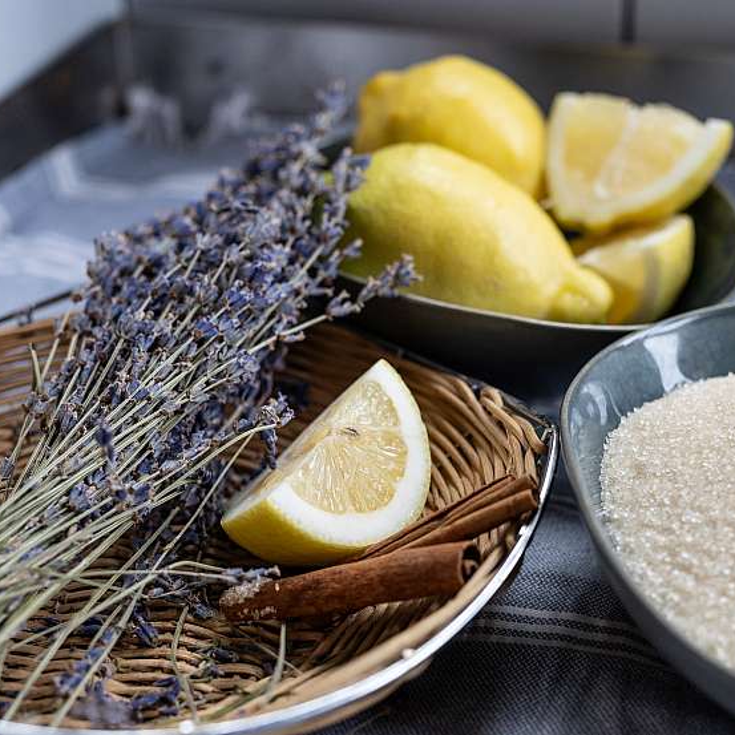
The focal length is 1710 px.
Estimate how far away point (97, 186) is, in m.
0.807
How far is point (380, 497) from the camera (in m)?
0.521
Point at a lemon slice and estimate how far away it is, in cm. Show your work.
Location: (340, 477)
Opposite edges: (255, 554), (418, 408)
Apparent size = √((418 − 255)² + (554 − 408)²) = 219 px
Real size ≈ 6.6 cm
Distance from the camera = focal length × real size ÷ apparent size = 1710 × 6.6 ÷ 219 = 51.5 cm
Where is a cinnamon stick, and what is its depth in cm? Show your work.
Location: (356, 585)
Opposite edges: (221, 609), (479, 561)
Apparent size = √((479 − 221)² + (609 − 561)²) = 262 px
Real size ≈ 7.5 cm
Distance from the camera = focal length × real size ÷ apparent size = 1710 × 7.5 ÷ 262 = 49.0 cm
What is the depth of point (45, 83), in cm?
81.8
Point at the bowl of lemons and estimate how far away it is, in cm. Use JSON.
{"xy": [536, 219], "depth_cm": 60.2}
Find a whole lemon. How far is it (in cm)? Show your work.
Location: (468, 237)
Opposite edges: (364, 184), (609, 306)
Apparent size = √((609 − 364)² + (306 − 184)²) = 274 px
Real size ≈ 9.4 cm
Distance from the camera = focal length × real size ÷ apparent size = 1710 × 9.4 ÷ 274 = 58.7 cm
